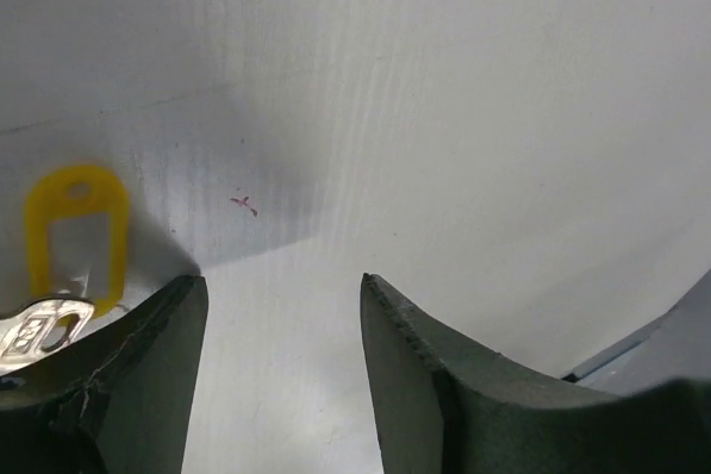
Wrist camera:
1. If you counted objects on each side of the photo's vertical midline, which side's count, right or left, would include the yellow tag at <79, 191>?
left
2. To nudge the silver key at <8, 340> with the gripper, which way should the gripper head, left or right, from the camera's view?
left
